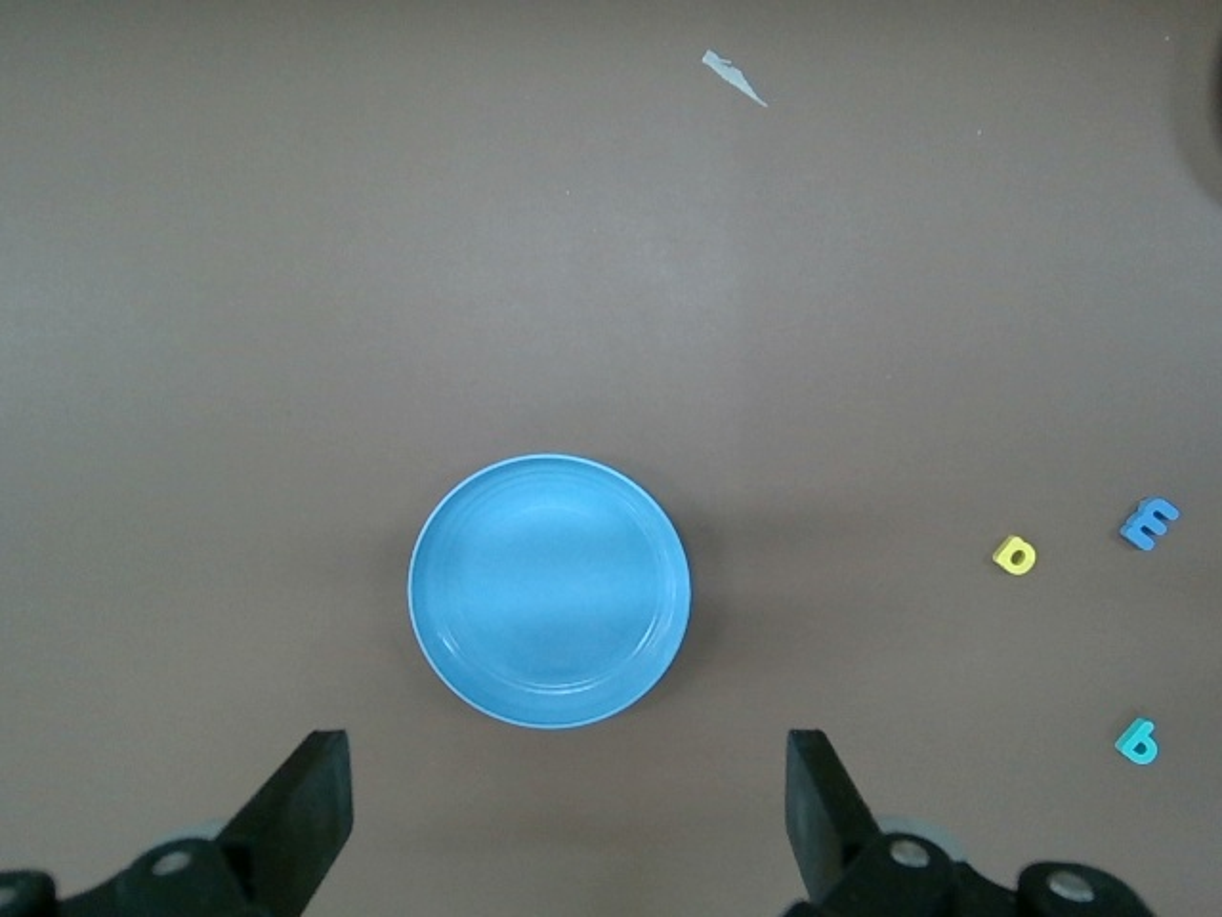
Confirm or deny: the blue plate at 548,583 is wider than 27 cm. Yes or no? no
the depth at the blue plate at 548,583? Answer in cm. approximately 53.8 cm
